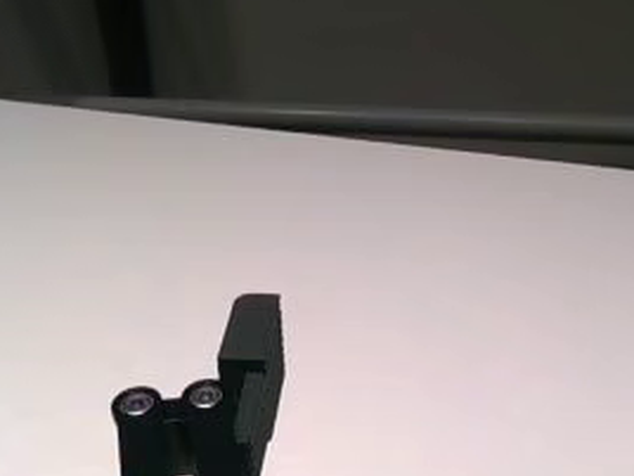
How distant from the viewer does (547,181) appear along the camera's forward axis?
0.434 metres

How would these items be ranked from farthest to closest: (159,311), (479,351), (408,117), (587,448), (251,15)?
(251,15) > (408,117) > (159,311) > (479,351) > (587,448)

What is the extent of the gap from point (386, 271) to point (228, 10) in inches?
25.29

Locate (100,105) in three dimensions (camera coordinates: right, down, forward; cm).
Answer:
(-18.2, -11.4, 81.6)

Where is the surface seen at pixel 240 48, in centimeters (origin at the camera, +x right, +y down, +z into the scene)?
(-7.8, -19.8, 98.4)

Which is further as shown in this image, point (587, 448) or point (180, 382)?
point (180, 382)

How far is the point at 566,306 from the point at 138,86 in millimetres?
805

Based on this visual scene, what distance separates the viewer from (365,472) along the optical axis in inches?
11.45

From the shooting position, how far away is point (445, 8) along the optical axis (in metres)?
0.907

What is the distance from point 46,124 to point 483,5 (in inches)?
20.34

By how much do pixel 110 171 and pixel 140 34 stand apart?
1.977 ft

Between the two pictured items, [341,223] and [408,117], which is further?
[408,117]

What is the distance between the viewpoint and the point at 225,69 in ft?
3.290

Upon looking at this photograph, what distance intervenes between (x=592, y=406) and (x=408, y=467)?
67 mm

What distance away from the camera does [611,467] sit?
28.3cm

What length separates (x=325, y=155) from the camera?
46.9 centimetres

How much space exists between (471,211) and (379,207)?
0.042 m

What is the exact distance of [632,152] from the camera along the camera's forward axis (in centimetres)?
79.6

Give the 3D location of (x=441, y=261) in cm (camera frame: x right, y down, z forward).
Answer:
(5.2, 1.0, 38.5)

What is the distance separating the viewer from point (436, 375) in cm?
32.6

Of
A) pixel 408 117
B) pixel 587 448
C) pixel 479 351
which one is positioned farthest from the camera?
pixel 408 117

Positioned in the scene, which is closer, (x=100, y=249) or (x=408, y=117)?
(x=100, y=249)

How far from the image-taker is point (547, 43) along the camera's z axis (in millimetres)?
903
